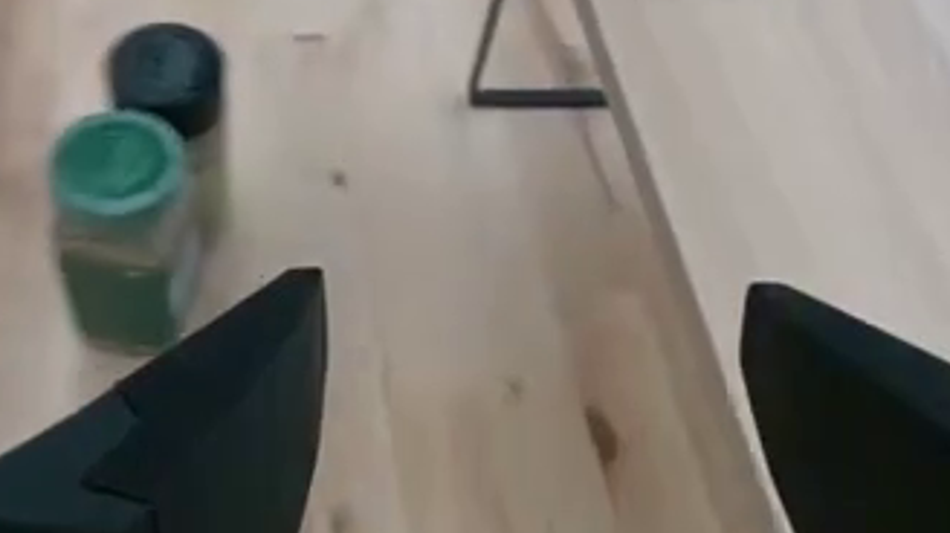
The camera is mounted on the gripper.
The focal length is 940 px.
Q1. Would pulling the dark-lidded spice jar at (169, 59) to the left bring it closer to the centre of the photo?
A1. no

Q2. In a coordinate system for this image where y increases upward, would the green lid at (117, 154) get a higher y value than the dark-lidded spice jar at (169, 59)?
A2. no

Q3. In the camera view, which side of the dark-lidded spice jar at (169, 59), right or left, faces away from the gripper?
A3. left

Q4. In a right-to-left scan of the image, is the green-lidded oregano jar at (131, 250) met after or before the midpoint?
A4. after

